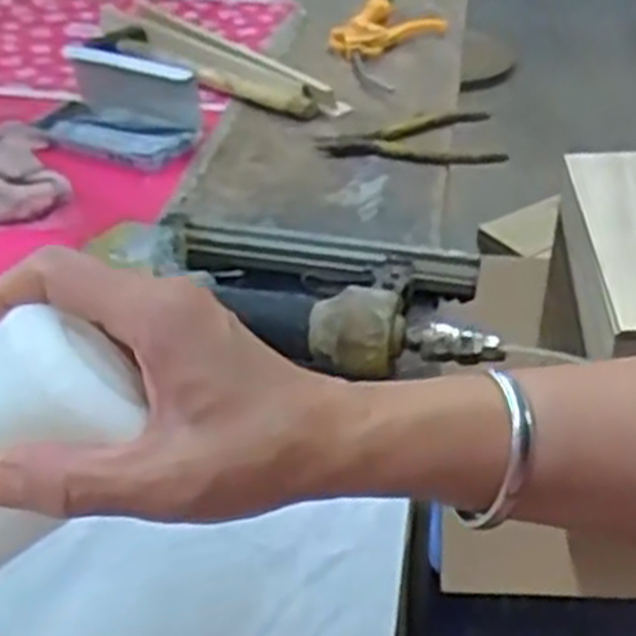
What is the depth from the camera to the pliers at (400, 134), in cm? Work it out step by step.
Edge pixels: (333, 157), (501, 152)
Actual size across the line of sight ≈ 14.0 cm
Size in the image = √((501 - 333)² + (157 - 152)²) = 168 px
Focal length ≈ 1010 px
Distance from the camera = focal length × actual size / size in the image = 1010 × 14.0 / 168 = 84.2 cm
